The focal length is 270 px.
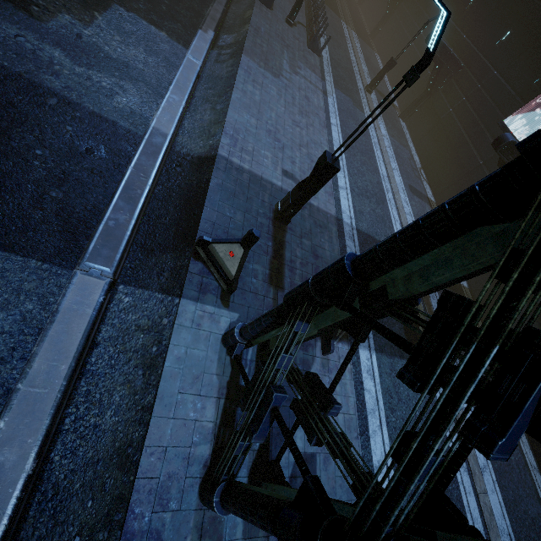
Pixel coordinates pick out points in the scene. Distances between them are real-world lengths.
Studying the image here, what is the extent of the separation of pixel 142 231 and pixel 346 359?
5.92 m

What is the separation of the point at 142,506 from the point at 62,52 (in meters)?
12.0

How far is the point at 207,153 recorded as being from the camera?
8883 millimetres

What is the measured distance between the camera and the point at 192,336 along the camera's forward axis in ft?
18.3

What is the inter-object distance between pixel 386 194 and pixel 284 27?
42.7 ft

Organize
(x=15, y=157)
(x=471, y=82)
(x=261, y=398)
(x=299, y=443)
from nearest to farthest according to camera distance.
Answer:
(x=261, y=398)
(x=299, y=443)
(x=15, y=157)
(x=471, y=82)

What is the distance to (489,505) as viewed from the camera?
26.6 ft

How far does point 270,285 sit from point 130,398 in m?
3.97

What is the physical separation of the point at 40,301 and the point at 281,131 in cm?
1008

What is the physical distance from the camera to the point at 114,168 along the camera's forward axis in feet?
24.8

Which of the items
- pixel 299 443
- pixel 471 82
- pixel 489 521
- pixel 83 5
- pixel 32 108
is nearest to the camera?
pixel 299 443

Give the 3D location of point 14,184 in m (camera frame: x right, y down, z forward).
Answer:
(-5.71, -1.92, 6.04)

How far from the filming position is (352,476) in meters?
3.43

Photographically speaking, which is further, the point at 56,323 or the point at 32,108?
the point at 32,108

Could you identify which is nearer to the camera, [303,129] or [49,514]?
[49,514]

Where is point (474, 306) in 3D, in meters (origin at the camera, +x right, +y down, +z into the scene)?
(1.46, 0.26, 1.94)

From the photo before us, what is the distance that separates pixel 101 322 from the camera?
226 inches

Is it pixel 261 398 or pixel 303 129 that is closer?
pixel 261 398

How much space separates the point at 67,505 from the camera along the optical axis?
425cm

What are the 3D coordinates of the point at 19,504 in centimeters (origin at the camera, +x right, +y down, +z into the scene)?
(-344, 321, 371)

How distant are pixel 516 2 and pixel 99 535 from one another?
1245 inches

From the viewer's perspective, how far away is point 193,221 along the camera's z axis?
7207mm

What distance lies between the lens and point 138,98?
9.22m
